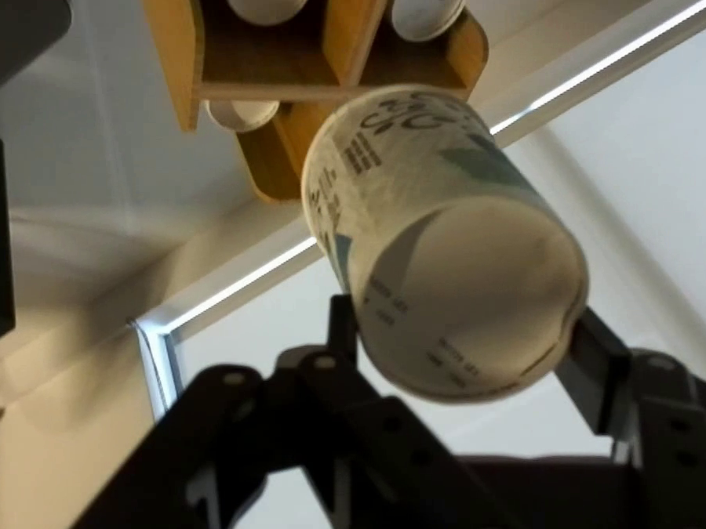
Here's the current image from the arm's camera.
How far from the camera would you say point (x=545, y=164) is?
112.4 cm
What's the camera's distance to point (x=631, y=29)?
108.5 cm
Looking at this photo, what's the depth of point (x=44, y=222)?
104.2 cm
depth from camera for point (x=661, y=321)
95.5 cm
